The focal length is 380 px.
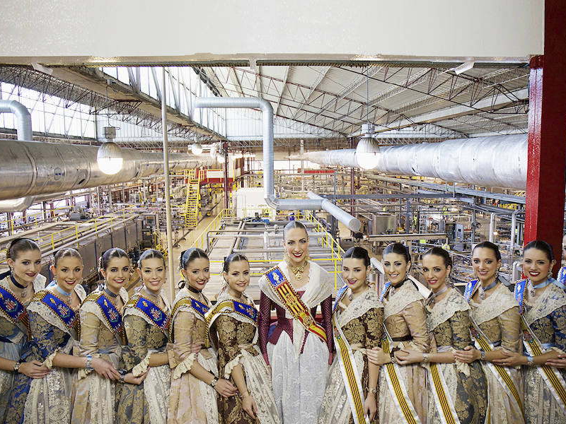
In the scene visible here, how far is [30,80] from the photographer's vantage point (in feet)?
31.0

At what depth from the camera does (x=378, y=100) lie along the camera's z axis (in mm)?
13814

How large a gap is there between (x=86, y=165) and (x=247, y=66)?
334cm

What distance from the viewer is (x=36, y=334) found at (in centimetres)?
234

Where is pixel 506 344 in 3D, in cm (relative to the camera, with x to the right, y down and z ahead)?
(142, 84, 241)

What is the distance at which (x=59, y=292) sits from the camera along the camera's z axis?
97.9 inches

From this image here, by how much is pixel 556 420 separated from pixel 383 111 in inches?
588

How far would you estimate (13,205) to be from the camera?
785 centimetres

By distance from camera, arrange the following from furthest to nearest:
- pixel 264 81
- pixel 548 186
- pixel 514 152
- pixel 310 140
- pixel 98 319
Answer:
1. pixel 310 140
2. pixel 264 81
3. pixel 514 152
4. pixel 548 186
5. pixel 98 319

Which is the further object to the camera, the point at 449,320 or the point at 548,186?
the point at 548,186

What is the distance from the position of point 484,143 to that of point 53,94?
1099 centimetres

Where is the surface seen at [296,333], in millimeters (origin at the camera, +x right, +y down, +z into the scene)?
(84, 767, 2417)

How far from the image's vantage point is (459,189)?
1139 centimetres

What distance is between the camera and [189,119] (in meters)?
11.0

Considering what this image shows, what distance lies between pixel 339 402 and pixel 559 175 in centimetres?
239

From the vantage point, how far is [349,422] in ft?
7.71

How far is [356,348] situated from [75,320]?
1.79 meters

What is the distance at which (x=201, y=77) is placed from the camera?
14.5 meters

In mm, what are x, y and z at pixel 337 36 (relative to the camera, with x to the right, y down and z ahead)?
(392, -1253, 2722)

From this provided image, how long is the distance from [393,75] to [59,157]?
27.7 feet

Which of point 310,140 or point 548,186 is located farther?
point 310,140

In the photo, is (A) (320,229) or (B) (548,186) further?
(A) (320,229)

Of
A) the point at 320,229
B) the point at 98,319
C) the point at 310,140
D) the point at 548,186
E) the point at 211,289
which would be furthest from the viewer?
the point at 310,140
